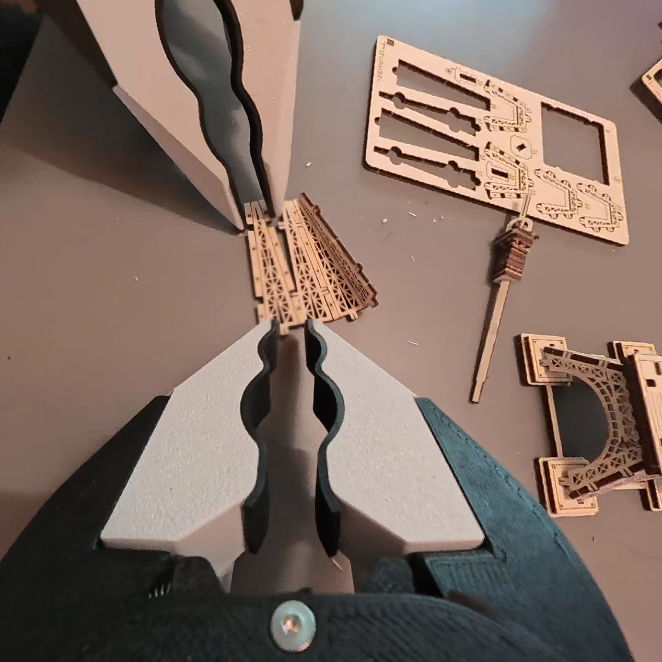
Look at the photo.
In this photo, of the point at 64,47 and the point at 597,340, the one closer to the camera is the point at 64,47.
Along the camera's viewing axis, the point at 343,194 is 8 inches out.
The point at 437,122 sits deeper in the scene than the point at 138,437, by 6 inches.
From the look of it, the point at 386,404 is 4 inches from the camera.
Taking depth into account, the point at 138,437 and the point at 597,340 are 9 inches apart.
The point at 168,273 has a depth from the camera of 6 inches.
The point at 437,122 lies at a distance from the point at 343,194 of about 3 inches.
